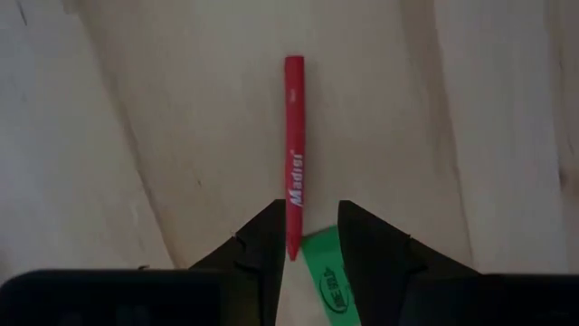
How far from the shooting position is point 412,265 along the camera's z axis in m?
0.06

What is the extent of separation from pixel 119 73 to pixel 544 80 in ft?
0.61

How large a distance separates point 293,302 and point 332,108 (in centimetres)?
9.6

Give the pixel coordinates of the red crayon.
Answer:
(294, 154)

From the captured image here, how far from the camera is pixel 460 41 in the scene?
0.413 feet

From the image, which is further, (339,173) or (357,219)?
(339,173)

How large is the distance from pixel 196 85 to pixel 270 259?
0.09 metres

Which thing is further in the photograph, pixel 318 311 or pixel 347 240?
pixel 318 311

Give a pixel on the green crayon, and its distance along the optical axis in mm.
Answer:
[327,275], 140 mm

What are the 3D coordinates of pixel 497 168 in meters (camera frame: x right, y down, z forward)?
(0.098, 0.002, 0.138)

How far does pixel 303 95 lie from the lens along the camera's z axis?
0.403 ft

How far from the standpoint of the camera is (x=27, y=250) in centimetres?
13.3

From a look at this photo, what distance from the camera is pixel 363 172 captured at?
5.30 inches

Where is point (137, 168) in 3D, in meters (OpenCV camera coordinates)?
(-0.068, 0.001, 0.129)

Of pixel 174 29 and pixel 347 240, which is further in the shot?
pixel 174 29

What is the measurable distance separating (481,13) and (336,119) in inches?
3.02

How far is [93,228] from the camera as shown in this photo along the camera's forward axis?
0.13m

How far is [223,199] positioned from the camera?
0.13 meters

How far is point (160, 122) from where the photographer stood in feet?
0.41
